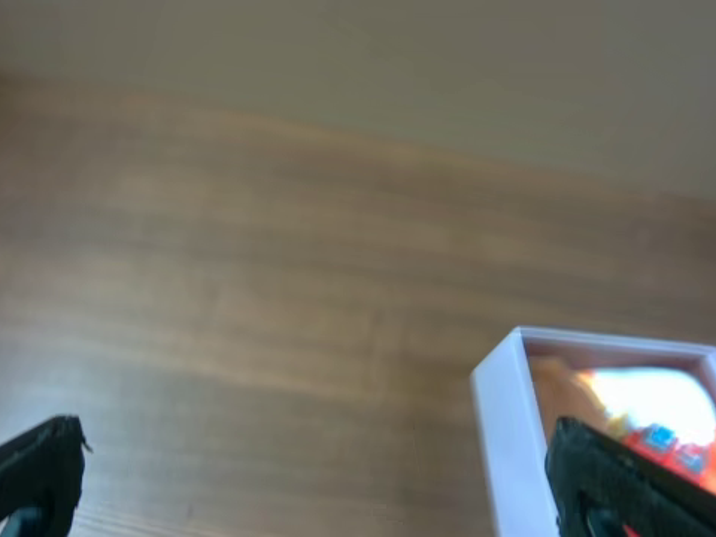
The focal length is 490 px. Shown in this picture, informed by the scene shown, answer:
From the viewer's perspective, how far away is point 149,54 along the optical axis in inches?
23.52

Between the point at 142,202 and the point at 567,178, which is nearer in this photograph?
the point at 142,202

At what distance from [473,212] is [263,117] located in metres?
0.309

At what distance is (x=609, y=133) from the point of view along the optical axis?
66.2cm

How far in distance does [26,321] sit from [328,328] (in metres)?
0.285

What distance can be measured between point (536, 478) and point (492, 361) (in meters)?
0.109

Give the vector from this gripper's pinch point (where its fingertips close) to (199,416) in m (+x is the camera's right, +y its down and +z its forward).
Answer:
(-0.128, 0.094, 0.311)

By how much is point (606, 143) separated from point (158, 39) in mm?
598

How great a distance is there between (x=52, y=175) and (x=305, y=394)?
386mm

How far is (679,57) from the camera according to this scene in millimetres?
578

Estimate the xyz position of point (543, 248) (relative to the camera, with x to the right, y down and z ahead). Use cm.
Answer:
(22.5, -2.4, 60.9)

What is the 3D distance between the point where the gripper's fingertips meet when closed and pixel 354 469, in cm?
34.1

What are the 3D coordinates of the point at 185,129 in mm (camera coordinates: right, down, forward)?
(-224, -182, 614)

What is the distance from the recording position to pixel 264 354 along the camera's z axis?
1.486ft

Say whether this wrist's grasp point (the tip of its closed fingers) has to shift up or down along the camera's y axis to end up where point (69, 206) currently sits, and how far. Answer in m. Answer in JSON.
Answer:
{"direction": "up", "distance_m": 0.102}

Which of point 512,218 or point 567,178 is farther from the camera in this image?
point 567,178

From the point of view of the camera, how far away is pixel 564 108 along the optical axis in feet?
2.082

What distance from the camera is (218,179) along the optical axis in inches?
22.57

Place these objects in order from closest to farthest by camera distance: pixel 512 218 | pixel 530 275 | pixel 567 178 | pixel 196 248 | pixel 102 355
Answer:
pixel 102 355
pixel 196 248
pixel 530 275
pixel 512 218
pixel 567 178

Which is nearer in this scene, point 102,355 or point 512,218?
point 102,355

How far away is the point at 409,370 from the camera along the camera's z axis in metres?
0.473

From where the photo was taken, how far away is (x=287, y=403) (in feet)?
1.407

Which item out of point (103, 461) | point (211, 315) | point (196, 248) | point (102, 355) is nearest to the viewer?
point (103, 461)

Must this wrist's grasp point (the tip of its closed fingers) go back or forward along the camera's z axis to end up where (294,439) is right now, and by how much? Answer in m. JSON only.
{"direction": "forward", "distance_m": 0.317}

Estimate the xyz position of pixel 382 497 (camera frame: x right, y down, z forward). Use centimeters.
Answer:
(2.0, 18.8, 39.9)

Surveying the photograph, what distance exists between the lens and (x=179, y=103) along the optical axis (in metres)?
0.641

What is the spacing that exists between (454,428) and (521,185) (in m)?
0.366
